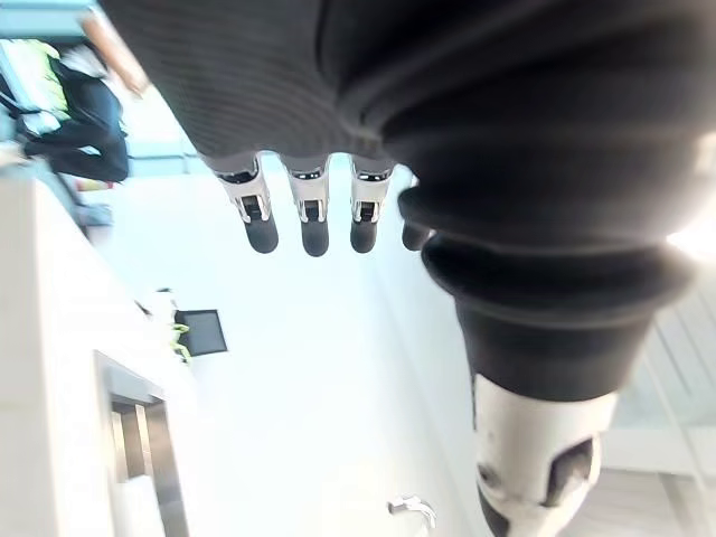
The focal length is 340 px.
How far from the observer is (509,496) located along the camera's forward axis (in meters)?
0.105

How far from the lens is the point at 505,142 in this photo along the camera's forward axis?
5.2cm

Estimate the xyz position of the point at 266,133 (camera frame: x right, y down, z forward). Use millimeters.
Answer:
(-24, -35, 82)

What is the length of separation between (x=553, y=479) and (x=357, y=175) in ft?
0.397

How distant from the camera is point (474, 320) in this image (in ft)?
0.241

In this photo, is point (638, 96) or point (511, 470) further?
point (511, 470)

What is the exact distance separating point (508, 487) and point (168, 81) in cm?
13.7

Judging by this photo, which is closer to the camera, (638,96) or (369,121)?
(638,96)

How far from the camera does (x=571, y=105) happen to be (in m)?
0.047

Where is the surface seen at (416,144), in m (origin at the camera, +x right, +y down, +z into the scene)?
(0.009, -0.025, 0.063)

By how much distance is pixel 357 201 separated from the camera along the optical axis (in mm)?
161

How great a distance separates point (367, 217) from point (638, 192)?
0.417 feet

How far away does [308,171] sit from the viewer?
0.131 m

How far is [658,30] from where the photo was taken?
0.043 meters

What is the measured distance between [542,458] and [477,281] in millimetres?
51

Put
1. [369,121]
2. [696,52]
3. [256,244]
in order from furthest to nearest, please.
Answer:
[256,244], [369,121], [696,52]

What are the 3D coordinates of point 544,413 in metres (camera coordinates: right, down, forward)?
(0.038, 0.029, 0.073)

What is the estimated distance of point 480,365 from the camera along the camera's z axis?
80 mm

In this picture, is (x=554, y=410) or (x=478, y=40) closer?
(x=478, y=40)

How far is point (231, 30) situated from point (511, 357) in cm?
7.8

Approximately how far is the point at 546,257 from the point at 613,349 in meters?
0.023

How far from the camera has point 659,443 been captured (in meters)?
1.861

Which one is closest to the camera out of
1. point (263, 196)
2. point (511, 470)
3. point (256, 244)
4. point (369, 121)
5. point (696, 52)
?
point (696, 52)
